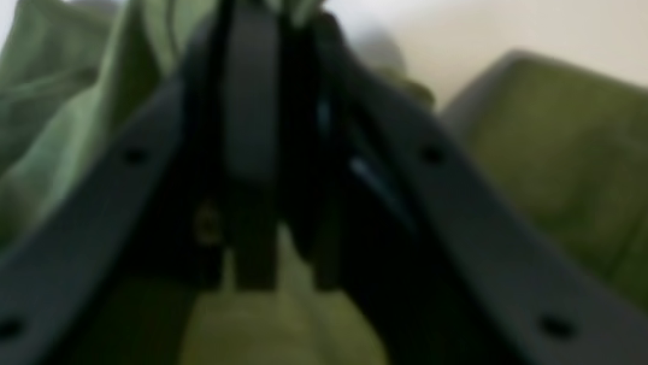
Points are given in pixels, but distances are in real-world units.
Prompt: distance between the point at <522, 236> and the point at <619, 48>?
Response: About 14.0 centimeters apart.

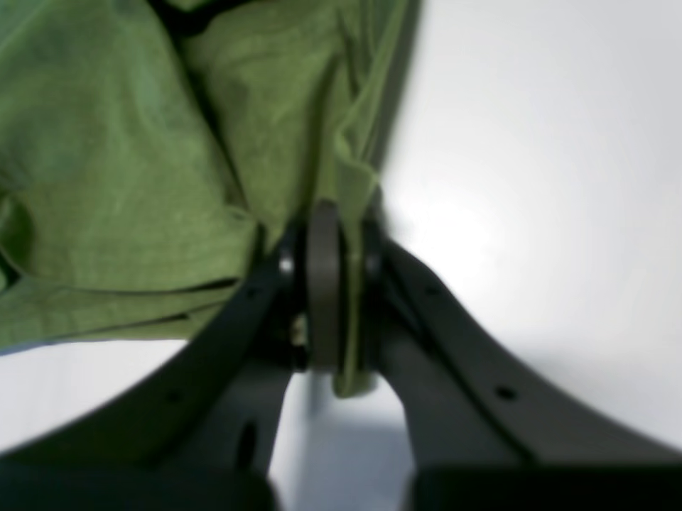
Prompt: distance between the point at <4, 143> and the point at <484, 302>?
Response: About 17.8 centimeters apart.

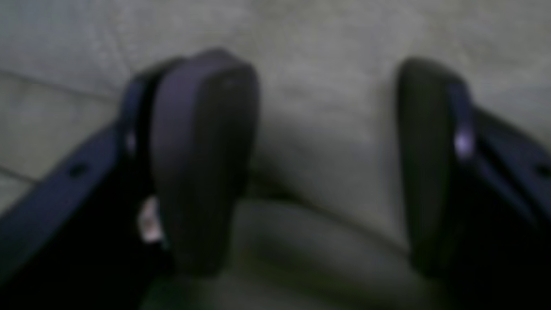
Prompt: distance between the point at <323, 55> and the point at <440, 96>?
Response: About 3.8 centimeters apart.

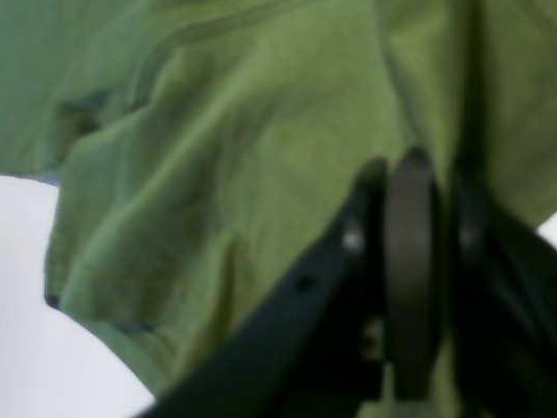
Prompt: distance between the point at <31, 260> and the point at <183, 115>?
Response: About 10.2 centimeters apart.

